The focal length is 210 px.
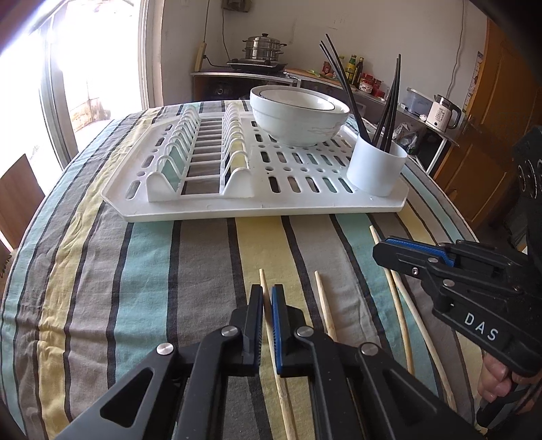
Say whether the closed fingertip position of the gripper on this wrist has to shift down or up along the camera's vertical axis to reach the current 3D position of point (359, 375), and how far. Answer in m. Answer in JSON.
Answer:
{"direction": "down", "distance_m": 0.017}

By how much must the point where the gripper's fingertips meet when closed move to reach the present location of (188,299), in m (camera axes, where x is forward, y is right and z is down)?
(0.010, -0.059, 0.011)

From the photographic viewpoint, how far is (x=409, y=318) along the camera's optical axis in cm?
14.7

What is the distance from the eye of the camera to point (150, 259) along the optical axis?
155mm

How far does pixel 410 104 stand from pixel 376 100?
405 mm

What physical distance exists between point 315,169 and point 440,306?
225 mm

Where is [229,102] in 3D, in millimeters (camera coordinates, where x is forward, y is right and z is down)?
(434, -97, -336)

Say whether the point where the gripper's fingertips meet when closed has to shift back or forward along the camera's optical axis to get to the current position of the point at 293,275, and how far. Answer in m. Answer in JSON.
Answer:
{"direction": "forward", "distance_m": 0.034}

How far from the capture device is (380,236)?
20.6 cm

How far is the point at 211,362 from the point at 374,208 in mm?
216

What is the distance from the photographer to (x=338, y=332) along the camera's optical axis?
5.41 inches

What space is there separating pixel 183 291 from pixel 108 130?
0.466m

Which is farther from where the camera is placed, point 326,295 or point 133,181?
point 133,181

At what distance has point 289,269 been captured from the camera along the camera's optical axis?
16.8cm

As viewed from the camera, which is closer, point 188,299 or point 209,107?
point 188,299

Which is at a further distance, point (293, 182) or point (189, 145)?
point (189, 145)

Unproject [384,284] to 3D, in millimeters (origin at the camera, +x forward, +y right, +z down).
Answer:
(167, 107, 44)

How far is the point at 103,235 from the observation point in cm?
16.2

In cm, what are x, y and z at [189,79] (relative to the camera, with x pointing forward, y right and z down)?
(105.6, -54.8, -109.2)

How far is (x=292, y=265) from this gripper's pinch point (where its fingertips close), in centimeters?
4.6

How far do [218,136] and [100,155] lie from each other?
0.735ft

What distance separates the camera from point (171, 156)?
0.207 metres

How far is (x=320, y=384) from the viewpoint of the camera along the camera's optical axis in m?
0.052

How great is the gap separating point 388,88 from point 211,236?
1.721 metres

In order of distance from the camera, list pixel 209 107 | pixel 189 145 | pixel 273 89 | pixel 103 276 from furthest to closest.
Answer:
pixel 209 107
pixel 273 89
pixel 189 145
pixel 103 276

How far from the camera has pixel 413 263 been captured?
10.9cm

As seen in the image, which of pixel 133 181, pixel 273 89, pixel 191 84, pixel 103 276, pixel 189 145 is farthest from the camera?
pixel 191 84
